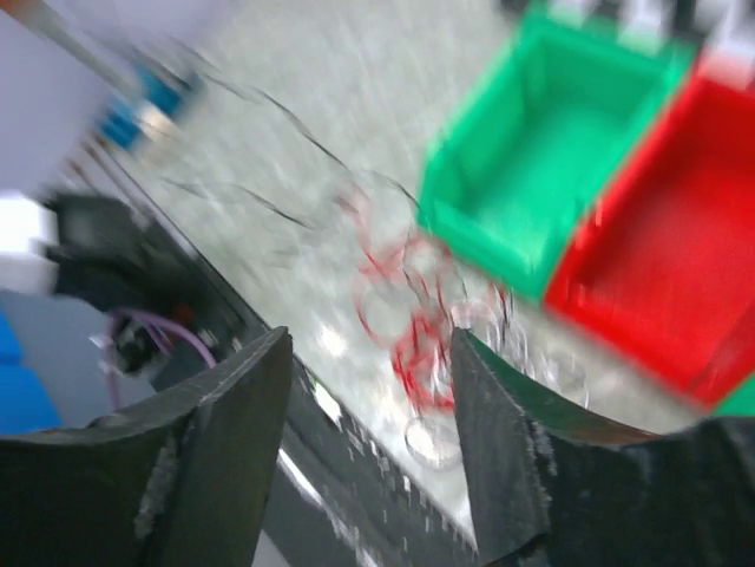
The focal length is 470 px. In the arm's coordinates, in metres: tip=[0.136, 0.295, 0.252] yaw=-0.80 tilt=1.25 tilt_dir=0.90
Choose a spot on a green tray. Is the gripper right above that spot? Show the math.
Green tray: at (568, 99)
Spot straight below the gripper: (495, 402)
Offset right in the picture ≈ 0.083 m
Offset up in the picture ≈ 0.246 m
Picture right, in the arm's axes = (cos(yaw), sin(yaw)) = (cos(-0.80), sin(-0.80)) = (0.697, -0.717)
Picture up, in the arm's axes = (-sin(yaw), cos(yaw)) = (0.717, 0.697)
Move = offset right · picture right + offset up · picture up = 0.083 · (0.697, -0.717) + 0.246 · (0.717, 0.697) = (0.234, 0.112) m
New position = tip + move = (0.136, 0.295) + (0.234, 0.112) = (0.370, 0.407) m
Distance to move = √(0.234² + 0.112²) = 0.259 m
Lined up (within 0.02 m)? 0.259 ≥ 0.02, so no
